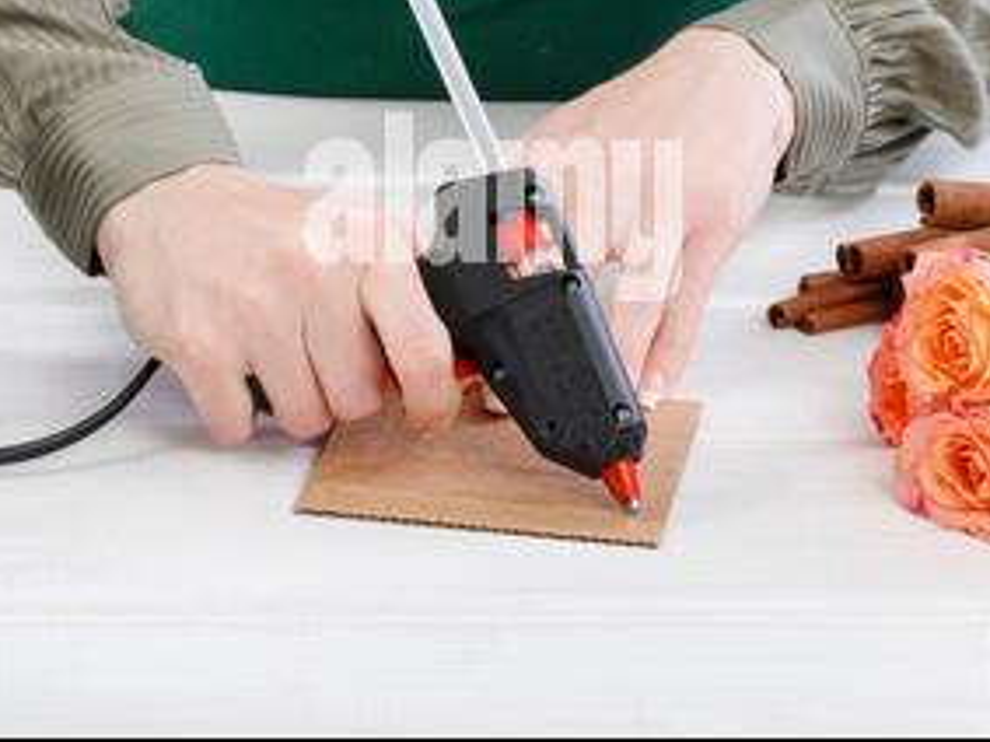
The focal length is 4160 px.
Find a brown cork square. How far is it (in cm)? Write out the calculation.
Pixel: (491, 481)
Endpoints: (309, 474), (676, 484)
Apparent span = sqrt((676 - 309)**2 + (484 - 474)**2) = 367 px
Actual span ~ 10.1 cm
Distance from the camera = focal length * actual span / apparent span = 4160 * 10.1 / 367 = 114.5 cm
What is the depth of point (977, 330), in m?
1.127
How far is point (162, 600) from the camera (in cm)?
108.1
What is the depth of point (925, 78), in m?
1.348
